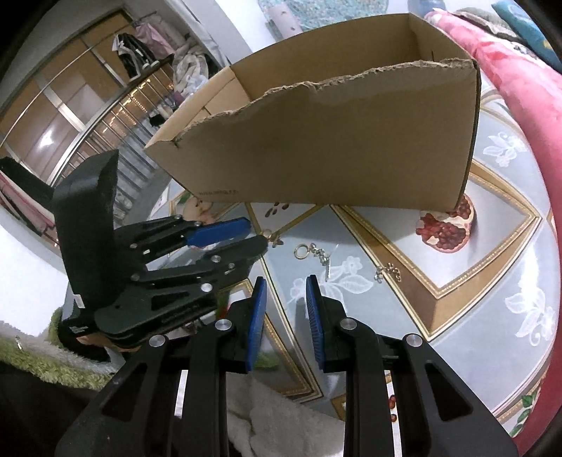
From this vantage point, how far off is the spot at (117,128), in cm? 164.7 centimeters
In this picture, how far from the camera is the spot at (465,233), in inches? 4.5 inches
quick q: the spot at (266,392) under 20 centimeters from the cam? yep
